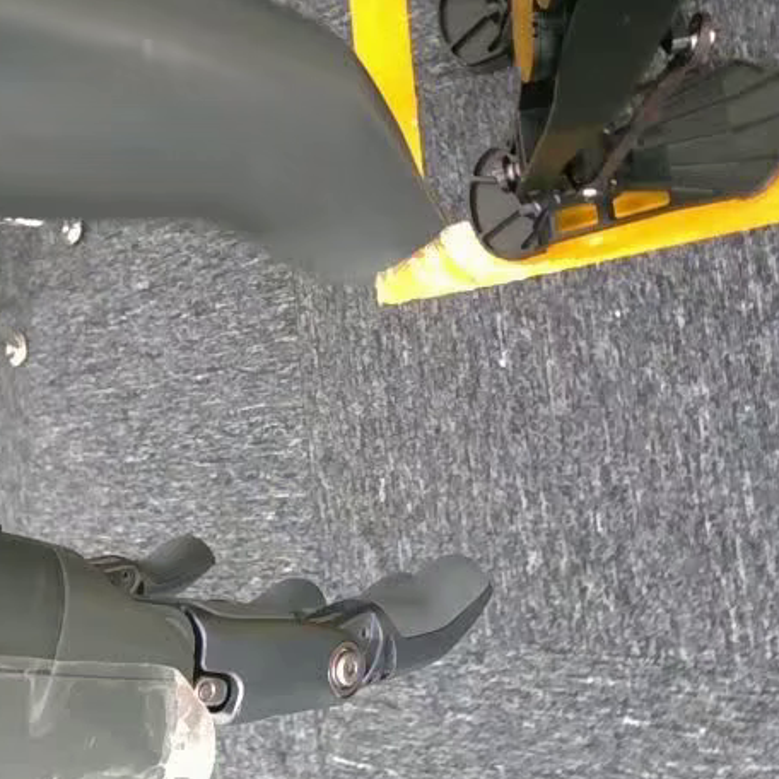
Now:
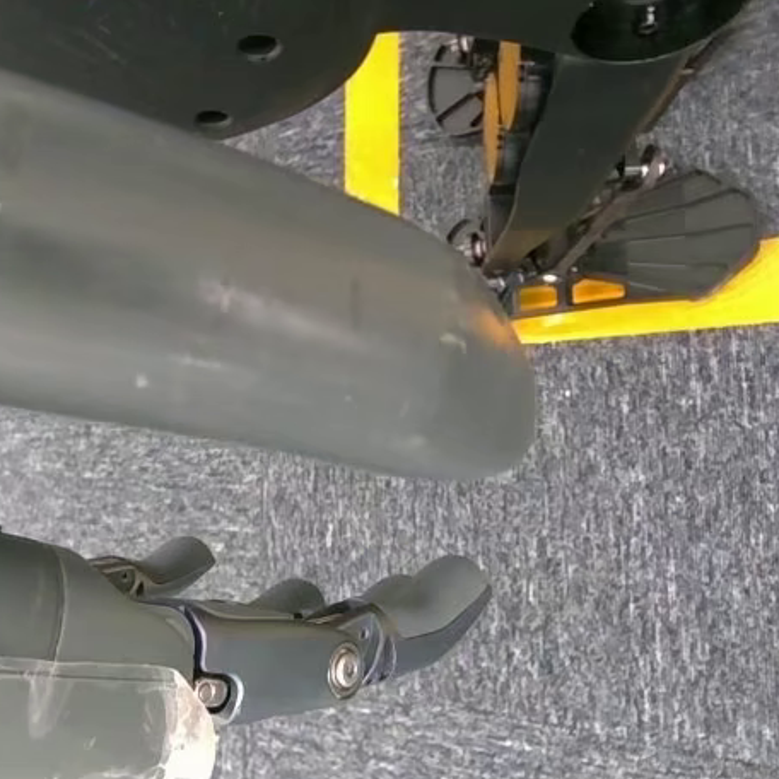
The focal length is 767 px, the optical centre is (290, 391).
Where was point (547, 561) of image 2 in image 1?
[613, 488]
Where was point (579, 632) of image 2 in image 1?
[655, 558]
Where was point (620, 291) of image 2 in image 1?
[665, 199]
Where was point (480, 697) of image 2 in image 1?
[556, 636]
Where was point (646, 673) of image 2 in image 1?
[730, 592]
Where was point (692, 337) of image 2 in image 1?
[746, 237]
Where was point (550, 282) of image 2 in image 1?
[589, 198]
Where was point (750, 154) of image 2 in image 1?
out of view
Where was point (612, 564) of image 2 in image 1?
[682, 484]
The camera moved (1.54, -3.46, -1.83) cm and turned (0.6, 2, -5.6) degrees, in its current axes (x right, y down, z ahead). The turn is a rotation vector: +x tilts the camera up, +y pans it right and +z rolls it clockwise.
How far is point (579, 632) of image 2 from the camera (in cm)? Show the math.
Same point in image 1: (655, 558)
Lens distortion: small
Corrected for the turn = (655, 558) rotated by (-0.6, -2, 5.6) degrees = (606, 597)
Shift in y = 597 - 632 = -35 px
Pixels from centre = 597 - 391 = 206 px
Depth = (focal length × move down - pixels from centre × move ahead) / shift = (767 × (-3.46) - 206 × (-1.83)) / (-35) = (-2653.82 - (-376.98)) / (-35) = -2276.84 / (-35) = 65.1 cm
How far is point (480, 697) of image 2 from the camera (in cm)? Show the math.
Same point in image 1: (556, 636)
Lens distortion: small
Corrected for the turn = (556, 636) rotated by (-0.6, -2, 5.6) degrees = (502, 666)
Shift in y = 666 - 697 = -31 px
Pixels from centre = 666 - 391 = 275 px
Depth = (focal length × move down - pixels from centre × move ahead) / shift = (767 × (-3.46) - 275 × (-1.83)) / (-31) = (-2653.82 - (-503.25)) / (-31) = -2150.57 / (-31) = 69.4 cm
